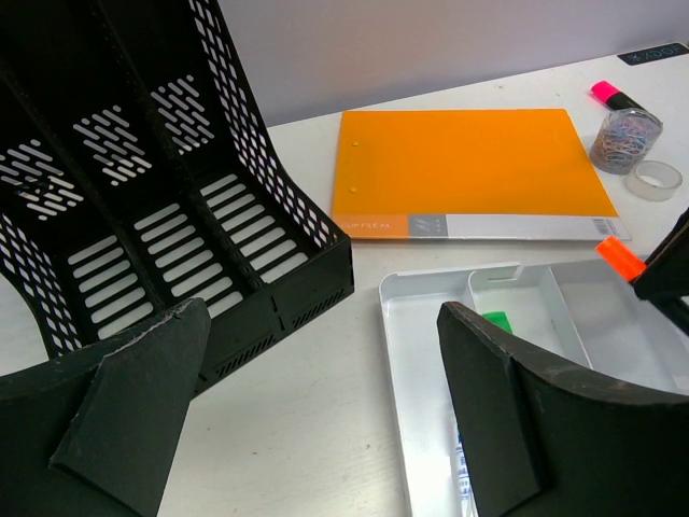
The distance between the camera and point (546, 326) comes out to 39.4 centimeters.
The picture puts point (366, 125) at a depth of 58.8 centimeters.
Comparing point (399, 498) with point (211, 181), the object at greater depth is point (211, 181).
The distance between the camera and point (220, 66) comes out to 40.3 centimeters.
The distance from the camera to point (382, 29) is 54.8 centimeters.
